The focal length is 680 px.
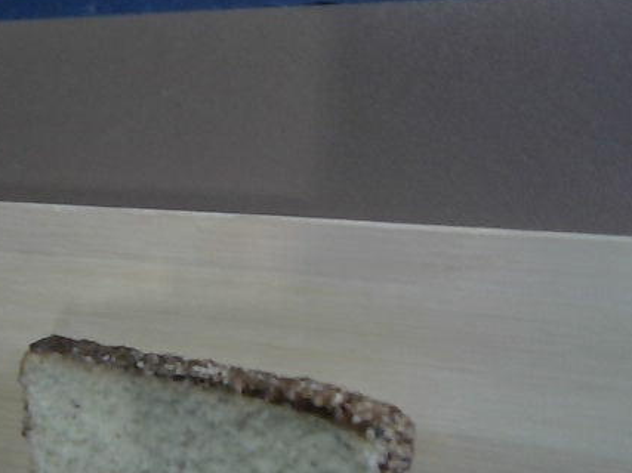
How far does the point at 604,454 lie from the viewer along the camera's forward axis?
17.4 centimetres

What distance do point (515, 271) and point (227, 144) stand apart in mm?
93

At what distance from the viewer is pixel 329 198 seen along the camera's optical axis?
0.206m

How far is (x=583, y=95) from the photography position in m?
0.194

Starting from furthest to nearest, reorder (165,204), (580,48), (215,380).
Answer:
(165,204) → (580,48) → (215,380)

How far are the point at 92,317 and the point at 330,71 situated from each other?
10.3cm

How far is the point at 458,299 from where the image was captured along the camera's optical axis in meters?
0.184

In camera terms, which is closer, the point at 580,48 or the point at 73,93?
the point at 580,48

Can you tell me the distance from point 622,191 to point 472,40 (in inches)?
2.30

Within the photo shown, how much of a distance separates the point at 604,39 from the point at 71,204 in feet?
0.549

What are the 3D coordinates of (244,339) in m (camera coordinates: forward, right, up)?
(0.193, -0.020, -0.029)

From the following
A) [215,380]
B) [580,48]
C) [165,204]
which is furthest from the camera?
[165,204]

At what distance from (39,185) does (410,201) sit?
4.84 inches

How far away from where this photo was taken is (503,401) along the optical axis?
179mm

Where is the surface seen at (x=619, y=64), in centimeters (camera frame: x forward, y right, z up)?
(19.3, 8.2, 4.6)

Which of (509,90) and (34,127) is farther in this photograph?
(34,127)

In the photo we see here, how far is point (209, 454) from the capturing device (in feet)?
0.559

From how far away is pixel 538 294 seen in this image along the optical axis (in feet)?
0.592

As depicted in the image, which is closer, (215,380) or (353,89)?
(215,380)

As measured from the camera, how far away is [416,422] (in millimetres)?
183

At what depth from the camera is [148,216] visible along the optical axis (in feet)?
0.666

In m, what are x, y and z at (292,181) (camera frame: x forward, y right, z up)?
(0.208, -0.007, 0.017)

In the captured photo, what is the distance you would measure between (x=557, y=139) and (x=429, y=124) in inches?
1.36
